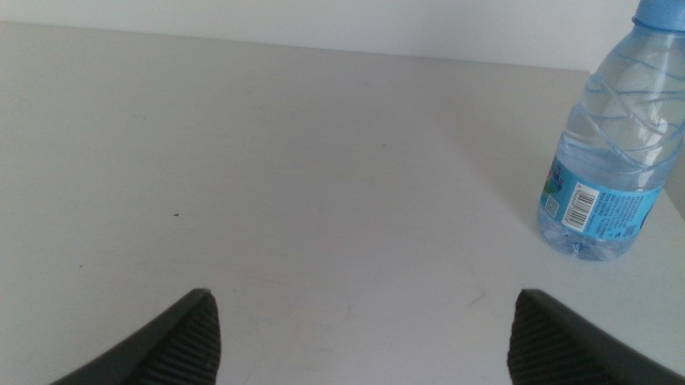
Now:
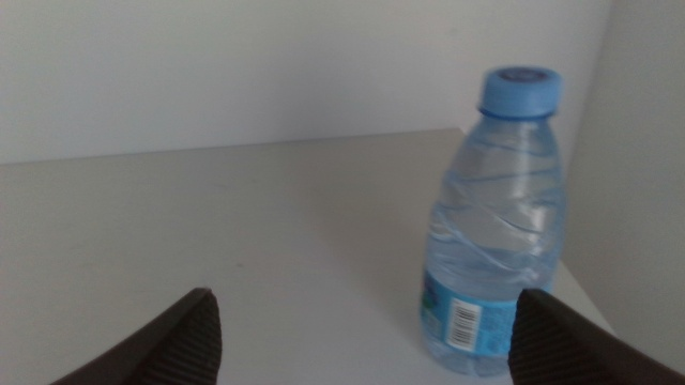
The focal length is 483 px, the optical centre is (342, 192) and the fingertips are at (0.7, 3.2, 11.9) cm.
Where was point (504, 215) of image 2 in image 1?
[638, 113]
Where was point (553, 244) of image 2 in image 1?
[672, 149]
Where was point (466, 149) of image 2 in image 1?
[611, 59]
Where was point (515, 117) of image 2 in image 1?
[664, 29]
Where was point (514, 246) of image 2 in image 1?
[640, 143]
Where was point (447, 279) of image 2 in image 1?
[575, 166]
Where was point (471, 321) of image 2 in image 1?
[588, 204]
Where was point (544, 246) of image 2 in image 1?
[664, 148]
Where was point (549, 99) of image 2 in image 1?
out of view
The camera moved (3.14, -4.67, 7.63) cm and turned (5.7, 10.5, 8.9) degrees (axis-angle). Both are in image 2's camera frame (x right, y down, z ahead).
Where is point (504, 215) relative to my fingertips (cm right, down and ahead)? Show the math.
In image 1: (638, 113)
Lens distortion: small
Corrected for the turn = (638, 113) rotated by (-5.7, -10.5, -8.9) degrees = (514, 132)
Disparity in y = 132 - 215 = -83 px
Pixels from centre = 132 - 192 = -60 px
Depth = (focal length * move down - pixels from centre * move ahead) / disparity = (483 * (-4.67) - (-60) * 7.63) / (-83) = (-2255.61 - (-457.8)) / (-83) = -1797.81 / (-83) = 21.7 cm
Right of the camera = (x - centre x) * depth / focal length = (504 - 342) * 21.7 / 483 = 7.3 cm
Down from the camera = (y - centre y) * depth / focal length = (215 - 192) * 21.7 / 483 = 1.0 cm
From the fingertips = (right, down, depth) - fingertips = (7.3, 1.0, 21.7) - (0.7, 3.2, 11.9) = (6.6, -2.2, 9.8) cm
Would closing now pinch that exact spot? no
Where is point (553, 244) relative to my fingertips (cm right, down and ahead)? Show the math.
In image 1: (672, 149)
Lens distortion: small
Corrected for the turn = (672, 149) rotated by (-5.7, -10.5, -8.9) degrees = (548, 160)
Disparity in y = 160 - 244 = -84 px
Pixels from centre = 160 - 192 = -32 px
Depth = (focal length * move down - pixels from centre * move ahead) / disparity = (483 * (-4.67) - (-32) * 7.63) / (-84) = (-2255.61 - (-244.16)) / (-84) = -2011.45 / (-84) = 23.9 cm
Right of the camera = (x - centre x) * depth / focal length = (553 - 342) * 23.9 / 483 = 10.4 cm
Down from the camera = (y - centre y) * depth / focal length = (244 - 192) * 23.9 / 483 = 2.6 cm
From the fingertips = (right, down, depth) - fingertips = (10.4, 2.6, 23.9) - (0.7, 3.2, 11.9) = (9.7, -0.6, 12.0) cm
Would closing now pinch that exact spot? no
